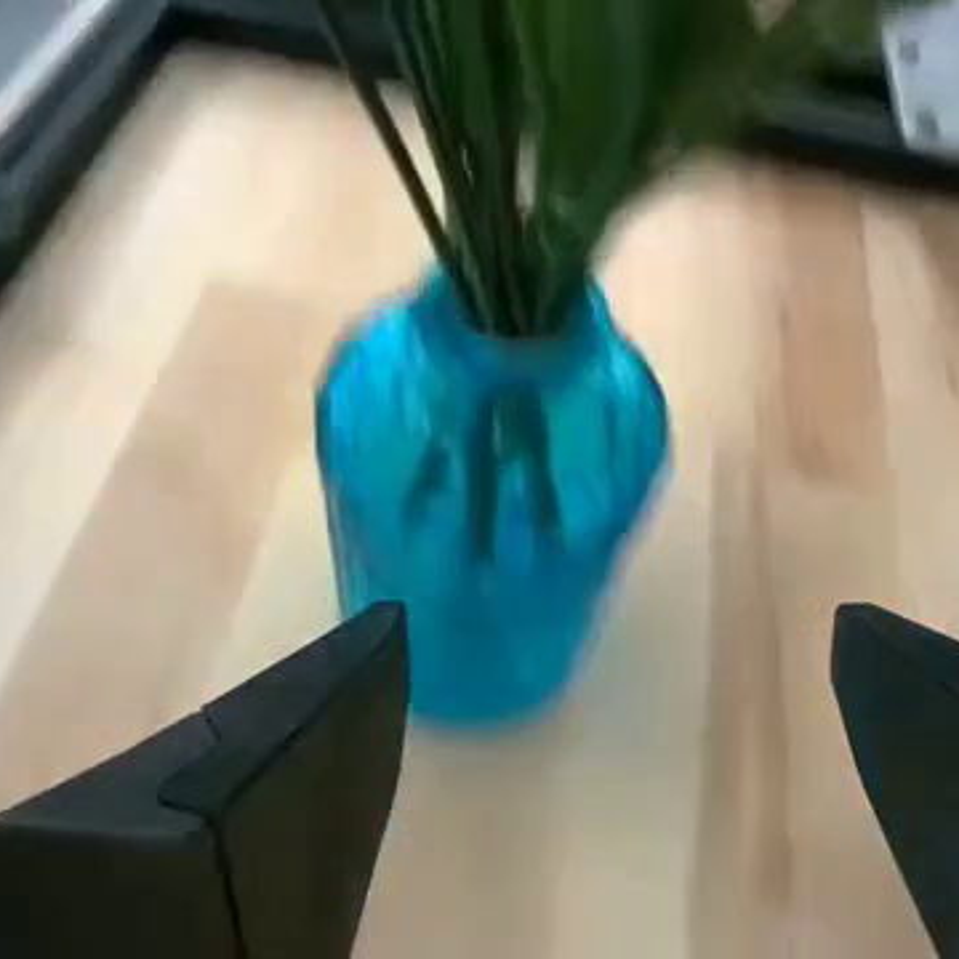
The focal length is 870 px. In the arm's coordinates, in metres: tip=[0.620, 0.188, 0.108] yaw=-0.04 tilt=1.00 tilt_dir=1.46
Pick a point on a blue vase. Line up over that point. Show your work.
Blue vase: at (491, 438)
Spot straight below the gripper: (543, 850)
Gap right in the image: about -0.019 m
Gap up in the image: about 0.037 m
Image right, in the arm's axes = (cos(yaw), sin(yaw)) = (cos(-0.04), sin(-0.04)) = (0.999, -0.040)
Image up, in the arm's axes = (-sin(yaw), cos(yaw)) = (0.040, 0.999)
Move = gap right * image right + gap up * image up = -0.019 * (0.999, -0.040) + 0.037 * (0.040, 0.999) = (-0.018, 0.038) m
Target = tip + move = (0.620, 0.188) + (-0.018, 0.038) = (0.602, 0.226) m
Length of the move = sqrt((-0.018)^2 + 0.038^2) = 0.042 m
Lined up to begin with (within 0.02 m)? 0.042 >= 0.02, so no
